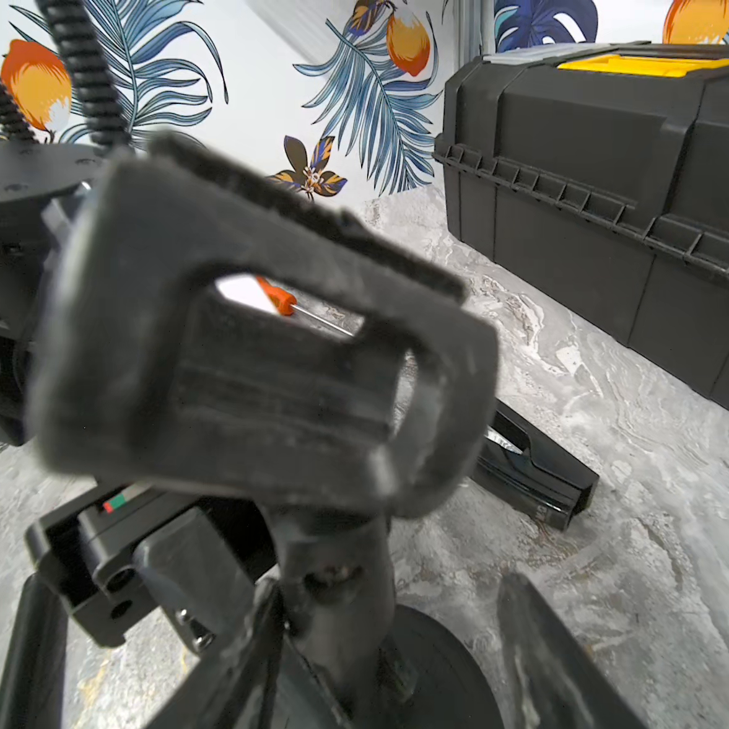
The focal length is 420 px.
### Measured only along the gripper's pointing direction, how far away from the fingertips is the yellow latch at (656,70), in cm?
30.2

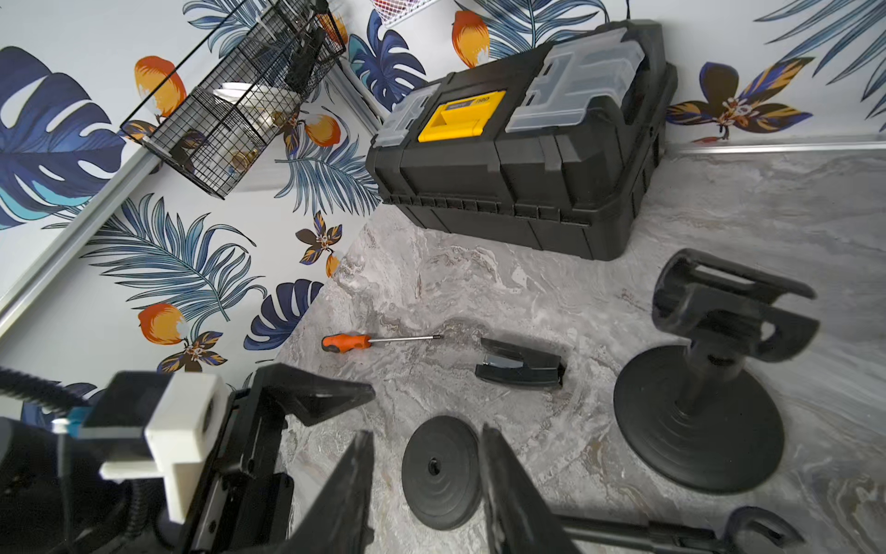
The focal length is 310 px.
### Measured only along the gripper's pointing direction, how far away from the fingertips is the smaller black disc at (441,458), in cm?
17.5

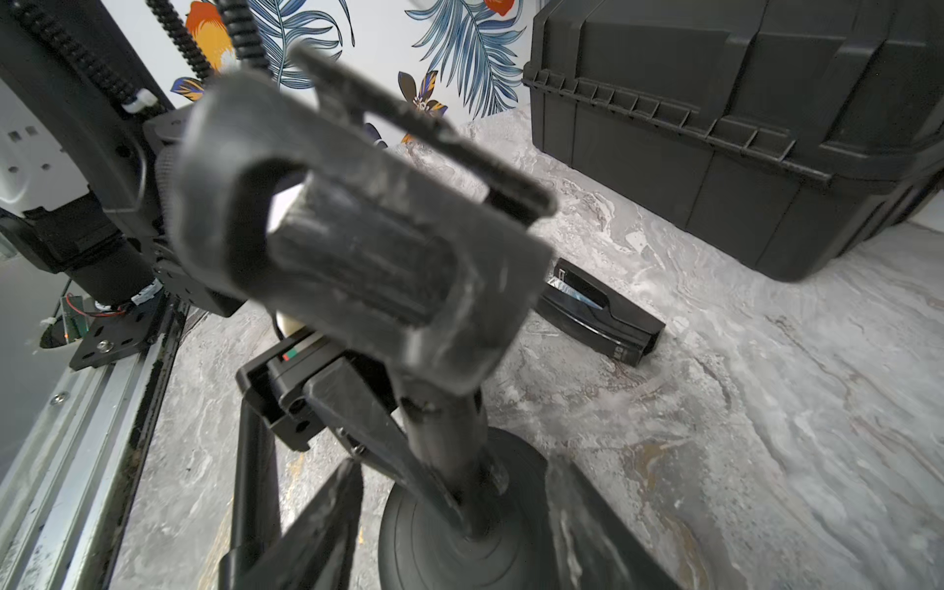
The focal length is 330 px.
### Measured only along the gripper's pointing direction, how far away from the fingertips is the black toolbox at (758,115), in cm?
22.4

